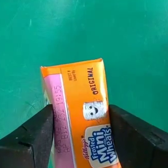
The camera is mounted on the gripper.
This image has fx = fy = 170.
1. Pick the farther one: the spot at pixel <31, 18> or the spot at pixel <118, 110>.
spot at pixel <31, 18>
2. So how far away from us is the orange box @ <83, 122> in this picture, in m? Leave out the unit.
0.097
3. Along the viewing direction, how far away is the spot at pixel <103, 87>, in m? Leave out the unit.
0.105
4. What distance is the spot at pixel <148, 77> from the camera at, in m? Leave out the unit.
0.252
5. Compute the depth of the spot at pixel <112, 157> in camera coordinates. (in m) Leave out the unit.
0.095
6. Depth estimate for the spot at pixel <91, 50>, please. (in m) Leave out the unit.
0.248
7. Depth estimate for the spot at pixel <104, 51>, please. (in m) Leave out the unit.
0.251
